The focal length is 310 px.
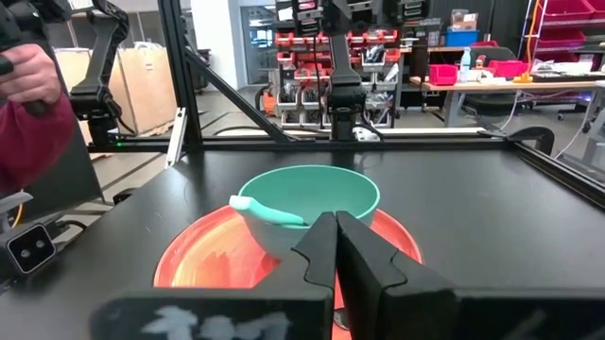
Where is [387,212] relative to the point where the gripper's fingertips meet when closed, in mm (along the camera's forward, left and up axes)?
(320, -104, -37)

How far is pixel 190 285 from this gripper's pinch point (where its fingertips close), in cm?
23.6

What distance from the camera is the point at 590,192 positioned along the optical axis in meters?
0.44

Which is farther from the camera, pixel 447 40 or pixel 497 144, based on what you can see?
pixel 447 40

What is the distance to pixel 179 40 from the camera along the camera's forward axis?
25.57 inches

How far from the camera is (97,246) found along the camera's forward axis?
15.16 inches

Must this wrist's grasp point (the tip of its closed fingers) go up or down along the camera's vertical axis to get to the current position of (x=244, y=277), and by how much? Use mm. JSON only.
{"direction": "down", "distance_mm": 87}

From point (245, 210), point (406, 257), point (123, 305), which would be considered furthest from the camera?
point (245, 210)

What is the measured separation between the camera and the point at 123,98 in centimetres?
327.3

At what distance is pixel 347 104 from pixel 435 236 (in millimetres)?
367

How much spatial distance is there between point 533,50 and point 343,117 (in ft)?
12.41

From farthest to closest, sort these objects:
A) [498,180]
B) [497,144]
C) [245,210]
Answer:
[497,144] → [498,180] → [245,210]

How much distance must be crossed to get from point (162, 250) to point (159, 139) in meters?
0.48

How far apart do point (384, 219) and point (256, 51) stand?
15.865 ft

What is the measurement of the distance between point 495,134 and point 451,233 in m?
0.40

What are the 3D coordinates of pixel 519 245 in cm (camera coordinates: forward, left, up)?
(34.8, -24.4, -8.3)

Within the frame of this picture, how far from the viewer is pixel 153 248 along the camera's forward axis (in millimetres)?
375

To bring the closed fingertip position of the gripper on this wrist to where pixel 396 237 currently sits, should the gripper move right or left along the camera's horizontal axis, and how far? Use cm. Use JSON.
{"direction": "right", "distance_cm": 8.8}

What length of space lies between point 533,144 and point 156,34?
15.219 feet

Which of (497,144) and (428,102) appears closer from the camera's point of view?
(497,144)

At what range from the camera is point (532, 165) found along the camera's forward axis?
1.785 feet

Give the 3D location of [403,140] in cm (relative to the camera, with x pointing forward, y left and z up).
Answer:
(67.0, -21.4, 6.9)

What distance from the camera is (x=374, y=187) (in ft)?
1.00

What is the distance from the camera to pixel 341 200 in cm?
35.2

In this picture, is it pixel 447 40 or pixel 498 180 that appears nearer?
pixel 498 180

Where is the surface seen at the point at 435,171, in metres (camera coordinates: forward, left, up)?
(0.545, -0.231, 0.001)

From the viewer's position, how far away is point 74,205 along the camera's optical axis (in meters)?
2.23
